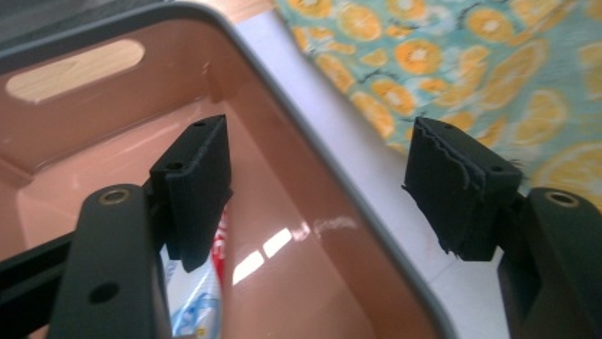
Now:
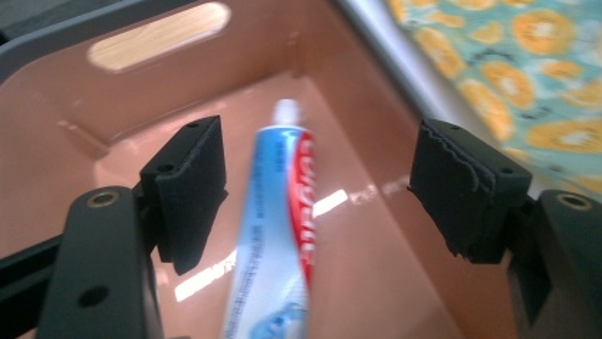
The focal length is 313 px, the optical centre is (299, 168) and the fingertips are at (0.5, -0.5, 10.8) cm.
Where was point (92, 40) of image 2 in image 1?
[11, 74]
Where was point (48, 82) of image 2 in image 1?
out of view
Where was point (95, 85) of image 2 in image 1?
[14, 116]
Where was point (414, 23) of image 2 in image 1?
[314, 51]
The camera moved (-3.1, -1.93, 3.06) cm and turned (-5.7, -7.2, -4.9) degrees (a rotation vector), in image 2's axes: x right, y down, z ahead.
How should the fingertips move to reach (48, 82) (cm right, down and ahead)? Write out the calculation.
Match in image 1: out of view, so can't triangulate
Depth ≈ 17.8 cm
Right of the camera = (x − centre x) × depth ÷ focal length = (48 − 299) × 17.8 ÷ 313 = -14.3 cm
Down from the camera = (y − centre y) × depth ÷ focal length = (82 − 168) × 17.8 ÷ 313 = -4.9 cm
From the fingertips = (right, down, depth) − fingertips = (-14.3, -4.9, 17.8) − (0.5, -0.5, 10.8) = (-14.8, -4.4, 7.0) cm
Would the fingertips close on that exact spot? no
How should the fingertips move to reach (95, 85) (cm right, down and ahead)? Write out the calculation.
Match in image 1: (14, 116)
Lens distortion: small
Corrected for the turn = (14, 116) rotated by (5.7, 7.2, 4.9) degrees = (79, 69)
Disparity in x = 79 − 95 = -16 px
Pixels from centre = 79 − 299 = -220 px
Depth = (focal length × move right − pixels from centre × move ahead) ÷ disparity = (313 × (-3.1) − (-220) × 3.06) ÷ (-16) = (-970.3 − (-673.2)) ÷ (-16) = -297.1 ÷ (-16) = 18.6 cm
Right of the camera = (x − centre x) × depth ÷ focal length = (95 − 299) × 18.6 ÷ 313 = -12.1 cm
Down from the camera = (y − centre y) × depth ÷ focal length = (85 − 168) × 18.6 ÷ 313 = -4.9 cm
From the fingertips = (right, down, depth) − fingertips = (-12.1, -4.9, 18.6) − (0.5, -0.5, 10.8) = (-12.6, -4.4, 7.8) cm
Would the fingertips close on that exact spot? no
